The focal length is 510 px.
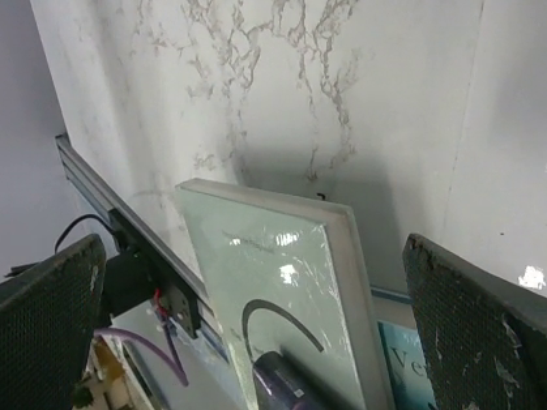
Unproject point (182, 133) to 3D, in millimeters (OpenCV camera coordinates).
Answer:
(-71, -56, 394)

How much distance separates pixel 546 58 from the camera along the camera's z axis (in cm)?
15.5

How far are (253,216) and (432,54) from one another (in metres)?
0.12

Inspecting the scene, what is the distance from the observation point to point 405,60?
197 mm

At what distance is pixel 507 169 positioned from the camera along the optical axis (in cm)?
18.2

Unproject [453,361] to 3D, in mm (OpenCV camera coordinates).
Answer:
(39, 34, 114)

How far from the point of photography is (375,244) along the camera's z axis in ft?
0.85

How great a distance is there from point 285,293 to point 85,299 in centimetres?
14.1

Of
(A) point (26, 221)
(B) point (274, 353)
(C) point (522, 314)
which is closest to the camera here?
(C) point (522, 314)

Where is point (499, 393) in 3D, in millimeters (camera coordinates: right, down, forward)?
(40, 33, 93)

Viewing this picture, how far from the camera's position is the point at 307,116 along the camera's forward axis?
259 millimetres

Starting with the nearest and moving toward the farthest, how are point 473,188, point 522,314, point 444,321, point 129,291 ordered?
point 522,314, point 444,321, point 473,188, point 129,291

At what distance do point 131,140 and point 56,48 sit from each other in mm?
184

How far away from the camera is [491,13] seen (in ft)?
0.53

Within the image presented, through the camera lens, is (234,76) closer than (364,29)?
No

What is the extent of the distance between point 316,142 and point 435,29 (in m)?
0.10

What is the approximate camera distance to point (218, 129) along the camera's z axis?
13.49 inches

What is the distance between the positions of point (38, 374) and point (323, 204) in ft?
0.48

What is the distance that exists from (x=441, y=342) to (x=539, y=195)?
0.276 ft

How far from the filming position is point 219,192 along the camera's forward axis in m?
0.29

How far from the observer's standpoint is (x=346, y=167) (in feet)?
0.83

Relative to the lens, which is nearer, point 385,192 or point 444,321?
point 444,321

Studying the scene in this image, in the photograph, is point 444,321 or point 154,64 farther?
point 154,64
